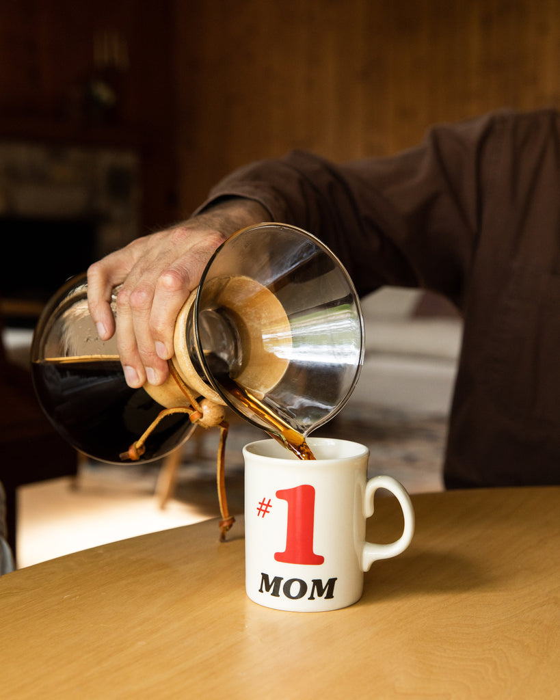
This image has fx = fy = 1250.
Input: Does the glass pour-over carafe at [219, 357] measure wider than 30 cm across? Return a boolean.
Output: False
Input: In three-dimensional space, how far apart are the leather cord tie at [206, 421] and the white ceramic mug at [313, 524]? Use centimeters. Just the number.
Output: 10.4
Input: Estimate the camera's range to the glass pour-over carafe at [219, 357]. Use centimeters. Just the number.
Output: 83.2
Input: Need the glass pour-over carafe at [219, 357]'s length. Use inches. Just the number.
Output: 8.7
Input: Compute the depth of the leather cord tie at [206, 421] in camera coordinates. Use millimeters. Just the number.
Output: 802
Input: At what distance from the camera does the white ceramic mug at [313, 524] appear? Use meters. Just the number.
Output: 0.748
